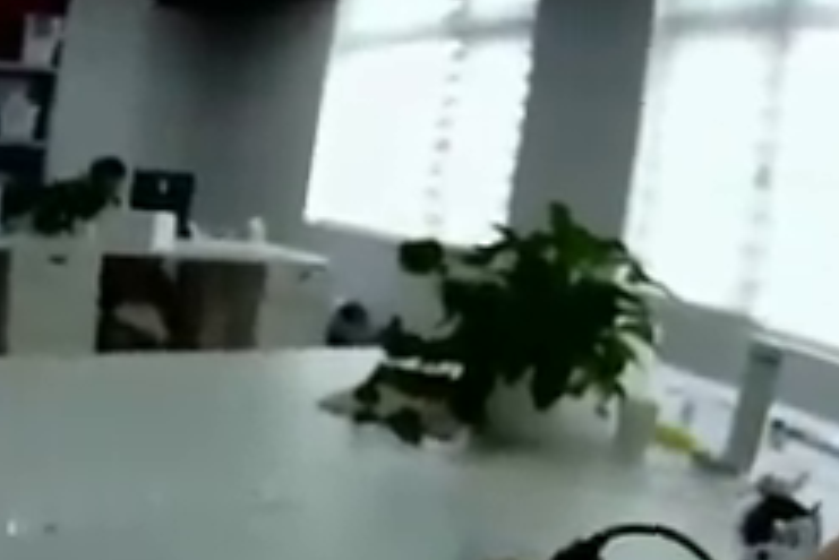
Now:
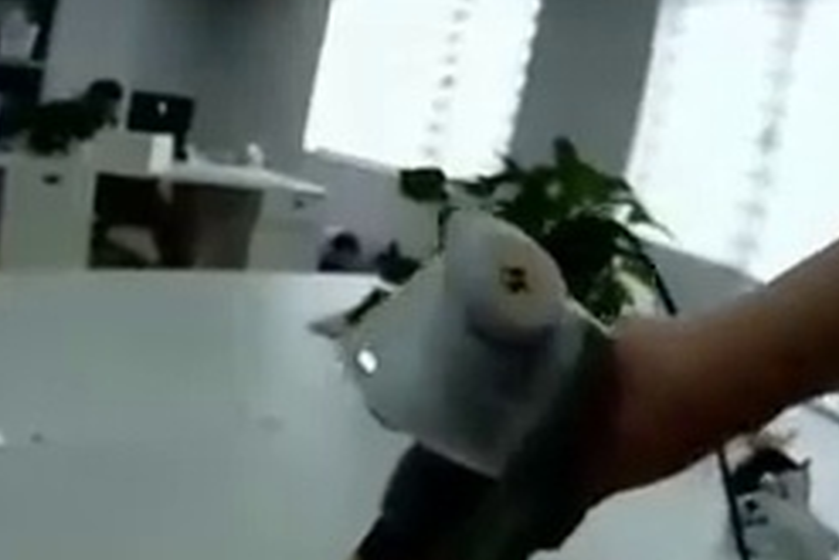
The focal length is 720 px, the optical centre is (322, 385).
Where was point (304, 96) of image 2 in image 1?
[303, 167]
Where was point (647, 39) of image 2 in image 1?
[637, 89]
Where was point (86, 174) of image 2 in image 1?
[91, 254]
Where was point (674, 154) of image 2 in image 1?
[670, 201]
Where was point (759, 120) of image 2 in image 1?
[752, 161]
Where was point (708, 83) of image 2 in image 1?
[700, 129]
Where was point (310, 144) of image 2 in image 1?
[311, 215]
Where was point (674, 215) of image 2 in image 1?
[671, 268]
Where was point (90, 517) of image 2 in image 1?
out of view
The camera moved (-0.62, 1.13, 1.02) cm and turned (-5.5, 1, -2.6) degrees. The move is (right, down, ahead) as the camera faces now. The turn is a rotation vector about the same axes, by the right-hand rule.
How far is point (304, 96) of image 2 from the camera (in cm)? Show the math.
In image 1: (303, 167)
Lens distortion: too large to triangulate
Depth by eye ≈ 423.0 cm
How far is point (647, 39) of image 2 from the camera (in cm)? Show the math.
In image 1: (637, 89)
Lens distortion: too large to triangulate
Depth by eye ≈ 228.6 cm
